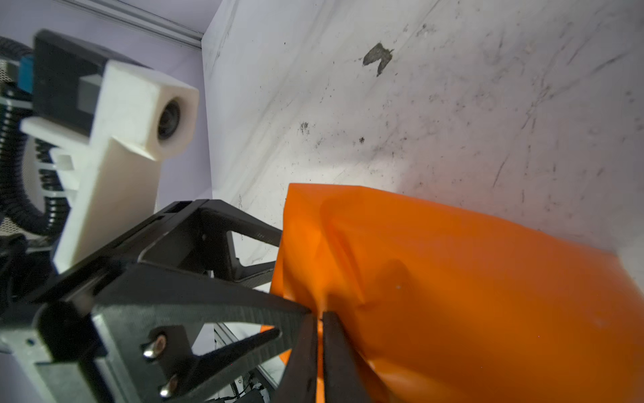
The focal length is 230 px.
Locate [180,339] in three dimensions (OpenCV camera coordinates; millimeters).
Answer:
(-61, 60, 100)

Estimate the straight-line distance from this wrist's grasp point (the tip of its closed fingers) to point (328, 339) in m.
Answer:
0.018

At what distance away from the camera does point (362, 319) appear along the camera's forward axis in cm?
8.2

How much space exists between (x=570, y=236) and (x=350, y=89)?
8.03 inches

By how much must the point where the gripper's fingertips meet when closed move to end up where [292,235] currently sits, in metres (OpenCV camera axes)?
(-0.012, -0.031, 0.019)

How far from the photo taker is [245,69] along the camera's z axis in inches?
16.55

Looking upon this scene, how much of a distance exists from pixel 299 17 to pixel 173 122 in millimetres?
275

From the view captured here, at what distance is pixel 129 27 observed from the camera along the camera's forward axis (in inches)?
20.90

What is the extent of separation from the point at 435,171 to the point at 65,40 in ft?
0.703

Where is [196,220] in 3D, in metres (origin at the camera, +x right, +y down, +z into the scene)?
(-0.077, 0.015, 0.144)

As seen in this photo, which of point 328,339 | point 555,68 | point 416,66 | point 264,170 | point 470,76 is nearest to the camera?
point 328,339

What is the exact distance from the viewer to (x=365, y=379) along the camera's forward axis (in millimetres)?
76

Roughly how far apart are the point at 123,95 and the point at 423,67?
0.200 m

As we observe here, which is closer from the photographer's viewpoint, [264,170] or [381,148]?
[381,148]

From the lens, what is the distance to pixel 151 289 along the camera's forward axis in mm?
85

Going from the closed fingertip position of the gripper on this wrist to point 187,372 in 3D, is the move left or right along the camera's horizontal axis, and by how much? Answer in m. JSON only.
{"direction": "left", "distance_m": 0.058}

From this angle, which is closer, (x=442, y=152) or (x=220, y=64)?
(x=442, y=152)

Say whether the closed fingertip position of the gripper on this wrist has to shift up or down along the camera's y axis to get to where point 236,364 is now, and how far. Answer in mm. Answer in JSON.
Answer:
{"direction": "down", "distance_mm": 20}

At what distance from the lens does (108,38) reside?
50.7 centimetres

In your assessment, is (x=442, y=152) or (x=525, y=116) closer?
(x=525, y=116)

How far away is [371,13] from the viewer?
219 mm

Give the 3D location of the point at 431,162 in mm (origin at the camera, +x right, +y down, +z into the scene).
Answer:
(93, -25, 186)

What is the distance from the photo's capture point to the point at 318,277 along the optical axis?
9.6cm

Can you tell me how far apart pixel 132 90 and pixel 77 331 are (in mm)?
88

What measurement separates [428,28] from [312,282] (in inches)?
8.00

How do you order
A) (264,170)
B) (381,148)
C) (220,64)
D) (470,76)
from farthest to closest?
1. (220,64)
2. (264,170)
3. (381,148)
4. (470,76)

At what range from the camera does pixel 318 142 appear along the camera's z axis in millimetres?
286
